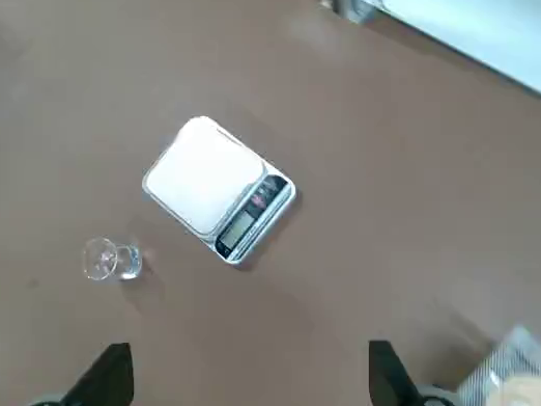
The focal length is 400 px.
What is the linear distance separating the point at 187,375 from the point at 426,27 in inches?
24.63

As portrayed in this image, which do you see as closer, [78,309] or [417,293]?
[417,293]

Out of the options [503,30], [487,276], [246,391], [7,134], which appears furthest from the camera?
[7,134]

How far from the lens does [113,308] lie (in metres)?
0.613

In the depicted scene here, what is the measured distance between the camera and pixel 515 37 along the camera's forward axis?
57.5 centimetres

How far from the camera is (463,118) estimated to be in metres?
0.559

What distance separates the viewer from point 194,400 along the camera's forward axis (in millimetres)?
554

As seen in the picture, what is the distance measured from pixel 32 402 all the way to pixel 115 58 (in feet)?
1.897

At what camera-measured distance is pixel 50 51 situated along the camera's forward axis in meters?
0.763

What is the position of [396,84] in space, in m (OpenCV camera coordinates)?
(0.188, -0.176, 0.593)

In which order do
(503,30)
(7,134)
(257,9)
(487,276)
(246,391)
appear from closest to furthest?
1. (487,276)
2. (246,391)
3. (503,30)
4. (257,9)
5. (7,134)

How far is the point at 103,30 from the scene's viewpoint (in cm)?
74.5

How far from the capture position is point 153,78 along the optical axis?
69.3cm

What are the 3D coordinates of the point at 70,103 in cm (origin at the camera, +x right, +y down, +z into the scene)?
(-35.8, -17.9, 72.2)

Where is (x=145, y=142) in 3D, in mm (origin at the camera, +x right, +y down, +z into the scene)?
(-207, -100, 667)

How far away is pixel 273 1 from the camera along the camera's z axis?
67.4cm

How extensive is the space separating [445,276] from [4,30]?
0.922 m

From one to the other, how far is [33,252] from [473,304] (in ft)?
2.207

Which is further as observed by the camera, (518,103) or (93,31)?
(93,31)

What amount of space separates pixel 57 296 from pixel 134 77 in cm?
38.7

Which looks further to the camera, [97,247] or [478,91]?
[97,247]

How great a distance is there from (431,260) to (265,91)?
35.3cm

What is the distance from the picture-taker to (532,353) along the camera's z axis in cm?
37.2
